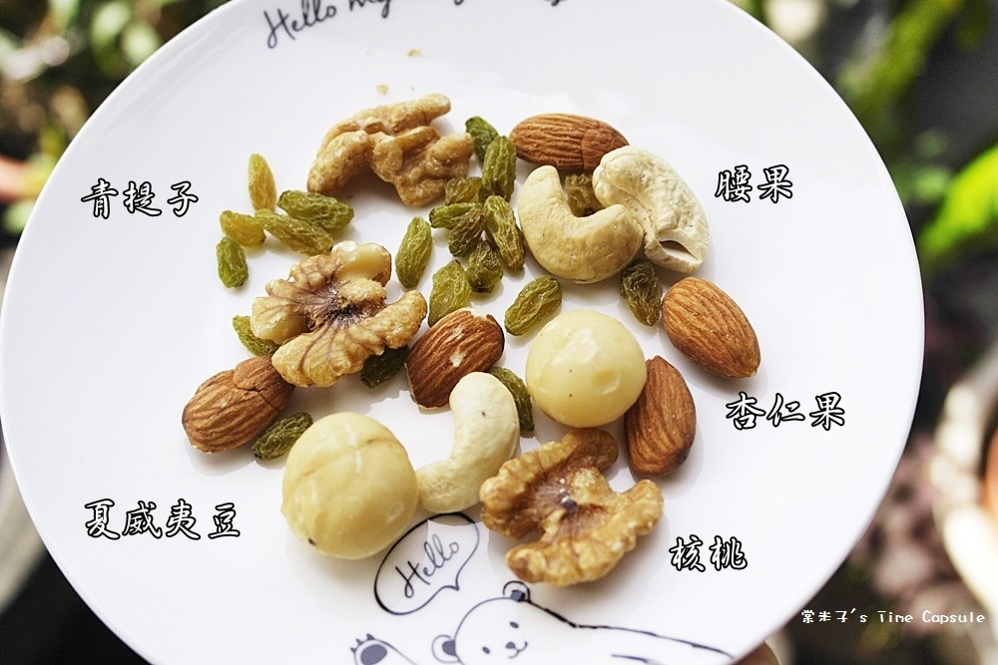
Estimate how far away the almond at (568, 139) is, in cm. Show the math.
Endpoints: (511, 130), (628, 144)
Actual size ≈ 2.3 cm
Apparent size = √((628 − 511)² + (144 − 130)²) = 118 px
Focal length ≈ 1360 px
Depth = focal length × actual size ÷ apparent size = 1360 × 2.3 ÷ 118 = 26.5 cm
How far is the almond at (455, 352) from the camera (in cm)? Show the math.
Endpoints: (410, 395), (497, 322)
Actual size ≈ 2.1 cm
Apparent size = √((497 − 410)² + (395 − 322)²) = 114 px
Depth = focal length × actual size ÷ apparent size = 1360 × 2.1 ÷ 114 = 25.1 cm
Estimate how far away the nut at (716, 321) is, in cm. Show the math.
Endpoints: (665, 293), (758, 368)
Actual size ≈ 2.0 cm
Apparent size = √((758 − 665)² + (368 − 293)²) = 119 px
Depth = focal length × actual size ÷ apparent size = 1360 × 2.0 ÷ 119 = 22.9 cm
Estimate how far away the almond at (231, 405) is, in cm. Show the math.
Endpoints: (190, 444), (278, 372)
Actual size ≈ 2.1 cm
Apparent size = √((278 − 190)² + (444 − 372)²) = 114 px
Depth = focal length × actual size ÷ apparent size = 1360 × 2.1 ÷ 114 = 25.1 cm
